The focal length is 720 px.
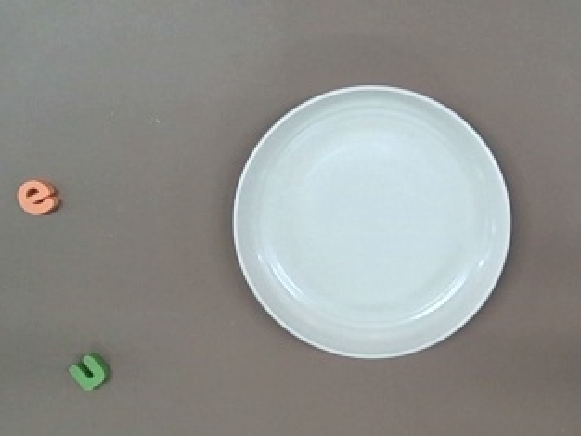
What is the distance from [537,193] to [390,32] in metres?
0.158

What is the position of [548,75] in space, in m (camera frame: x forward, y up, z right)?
(0.499, 0.103, 0.185)

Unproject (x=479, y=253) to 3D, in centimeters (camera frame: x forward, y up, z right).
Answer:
(51.3, -2.6, 13.9)

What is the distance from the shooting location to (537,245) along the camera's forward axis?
52.0 cm

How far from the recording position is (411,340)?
529 millimetres

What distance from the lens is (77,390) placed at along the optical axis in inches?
23.33

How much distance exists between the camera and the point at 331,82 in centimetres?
52.3

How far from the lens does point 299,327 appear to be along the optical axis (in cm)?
54.2

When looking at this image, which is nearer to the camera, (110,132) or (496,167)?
(496,167)

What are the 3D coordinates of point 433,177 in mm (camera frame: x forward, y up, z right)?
(518, 30, 105)

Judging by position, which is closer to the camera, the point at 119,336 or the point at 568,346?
the point at 568,346

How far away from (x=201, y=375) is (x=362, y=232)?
0.173 meters

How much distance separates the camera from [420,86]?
51.4 cm

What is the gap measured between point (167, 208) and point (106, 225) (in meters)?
0.049

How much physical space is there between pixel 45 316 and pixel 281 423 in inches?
7.94

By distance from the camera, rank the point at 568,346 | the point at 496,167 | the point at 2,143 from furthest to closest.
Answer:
the point at 2,143 → the point at 568,346 → the point at 496,167

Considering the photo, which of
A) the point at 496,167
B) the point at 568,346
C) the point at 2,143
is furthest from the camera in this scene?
the point at 2,143

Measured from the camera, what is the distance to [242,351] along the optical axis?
1.862 feet

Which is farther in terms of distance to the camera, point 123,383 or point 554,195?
point 123,383

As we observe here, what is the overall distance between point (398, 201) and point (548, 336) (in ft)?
0.515

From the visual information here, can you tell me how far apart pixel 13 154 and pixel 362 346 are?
0.970ft

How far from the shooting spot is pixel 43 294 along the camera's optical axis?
58.2 centimetres

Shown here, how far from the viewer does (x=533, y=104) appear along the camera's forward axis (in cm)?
50.3
